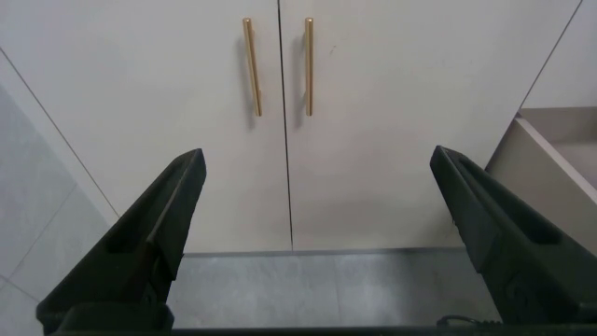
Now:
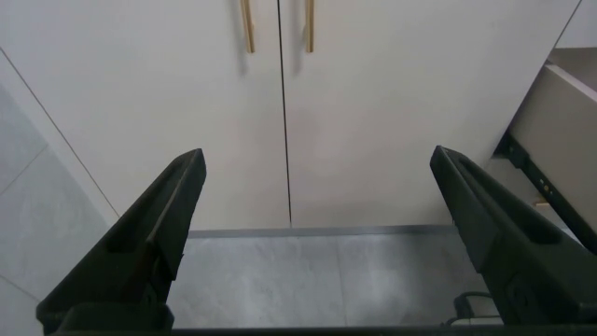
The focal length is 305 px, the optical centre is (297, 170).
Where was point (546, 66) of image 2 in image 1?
[516, 119]
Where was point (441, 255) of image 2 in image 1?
[431, 273]
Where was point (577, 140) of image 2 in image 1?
[542, 188]
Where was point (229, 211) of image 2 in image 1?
[236, 236]
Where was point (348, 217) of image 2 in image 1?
[344, 240]
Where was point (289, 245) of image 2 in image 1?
[291, 263]
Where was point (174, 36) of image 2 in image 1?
[193, 101]
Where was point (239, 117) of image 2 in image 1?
[247, 161]
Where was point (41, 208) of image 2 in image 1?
[72, 240]
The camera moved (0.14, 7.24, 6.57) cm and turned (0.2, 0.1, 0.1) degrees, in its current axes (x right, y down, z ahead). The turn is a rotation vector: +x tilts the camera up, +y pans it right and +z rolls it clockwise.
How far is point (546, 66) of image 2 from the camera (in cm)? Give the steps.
Match in image 1: (516, 119)
Lens distortion: small
Without the rotation = (516, 119) rotated by (-0.2, -0.1, -0.1) degrees = (515, 120)
Disparity in y = 120 - 66 = 54 px
Pixels from centre = 120 - 170 = -50 px
Depth = (focal length * move down - pixels from centre * move ahead) / disparity = (305 * 7.24 - (-50) * 6.57) / 54 = (2208.2 - (-328.5)) / 54 = 2536.7 / 54 = 47.0 cm
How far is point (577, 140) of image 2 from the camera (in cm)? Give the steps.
Match in image 1: (542, 188)
Lens distortion: small
Without the rotation = (542, 188) rotated by (-0.2, -0.1, -0.1) degrees = (541, 189)
Disparity in y = 189 - 140 = 49 px
Pixels from centre = 189 - 170 = 19 px
Depth = (focal length * move down - pixels from centre * move ahead) / disparity = (305 * 7.24 - 19 * 6.57) / 49 = (2208.2 - 124.83) / 49 = 2083.37 / 49 = 42.5 cm
